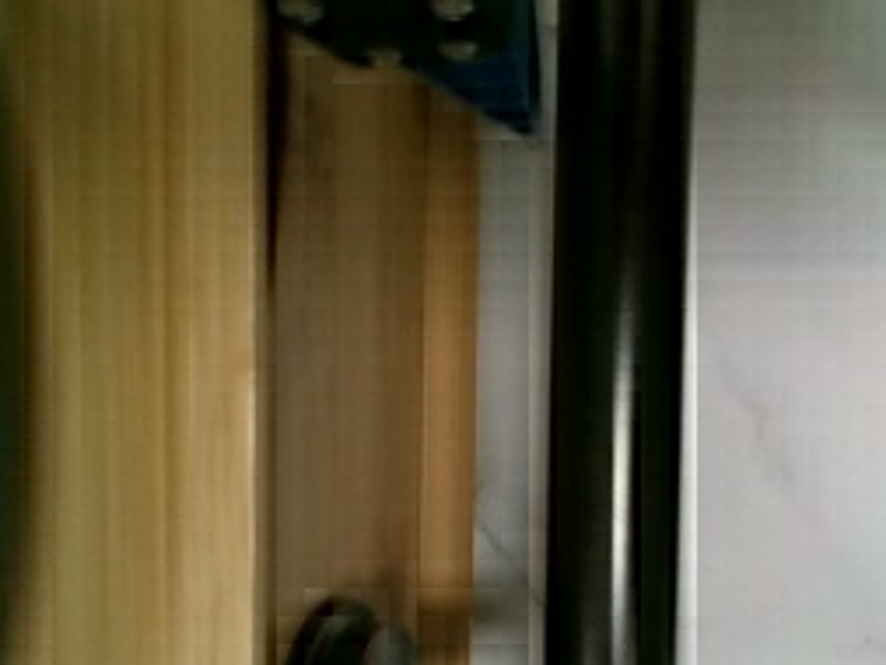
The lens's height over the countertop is 25 centimetres.
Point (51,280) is 13 centimetres above the countertop.
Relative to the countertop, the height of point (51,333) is 13 centimetres.
